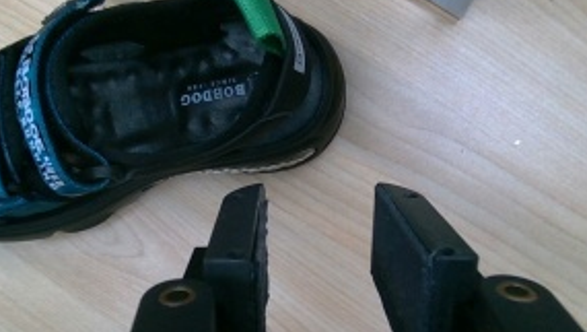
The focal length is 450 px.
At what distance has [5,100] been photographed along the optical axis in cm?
16.5

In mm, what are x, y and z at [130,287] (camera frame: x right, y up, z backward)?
(-79, -59, -212)

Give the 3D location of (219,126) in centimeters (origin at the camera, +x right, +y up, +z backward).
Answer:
(-3.1, 1.6, -18.8)

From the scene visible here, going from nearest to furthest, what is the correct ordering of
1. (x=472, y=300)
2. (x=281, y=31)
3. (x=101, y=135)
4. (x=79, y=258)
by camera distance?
(x=472, y=300), (x=281, y=31), (x=101, y=135), (x=79, y=258)

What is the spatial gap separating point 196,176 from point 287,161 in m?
0.048

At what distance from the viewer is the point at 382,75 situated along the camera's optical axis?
0.732 feet

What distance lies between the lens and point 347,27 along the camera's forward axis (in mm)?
226

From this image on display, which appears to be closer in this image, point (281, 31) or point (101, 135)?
point (281, 31)

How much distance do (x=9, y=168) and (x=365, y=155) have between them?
15.1cm

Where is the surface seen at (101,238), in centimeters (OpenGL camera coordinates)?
(-9.4, -3.5, -21.5)

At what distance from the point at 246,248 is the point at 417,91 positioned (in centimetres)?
16.7

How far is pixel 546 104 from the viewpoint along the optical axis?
220 mm

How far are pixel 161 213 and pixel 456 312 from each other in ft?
0.555

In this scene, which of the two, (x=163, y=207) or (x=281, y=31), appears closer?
(x=281, y=31)

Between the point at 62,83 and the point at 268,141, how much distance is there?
81 millimetres

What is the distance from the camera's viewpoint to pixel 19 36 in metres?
0.227

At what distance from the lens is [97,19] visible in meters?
0.151

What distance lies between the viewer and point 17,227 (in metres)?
0.187

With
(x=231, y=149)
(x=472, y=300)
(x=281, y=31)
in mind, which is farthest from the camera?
(x=231, y=149)

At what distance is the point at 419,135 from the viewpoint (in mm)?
219

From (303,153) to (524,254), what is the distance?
116mm

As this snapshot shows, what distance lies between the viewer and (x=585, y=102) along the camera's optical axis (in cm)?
22.0

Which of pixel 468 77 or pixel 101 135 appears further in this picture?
pixel 468 77
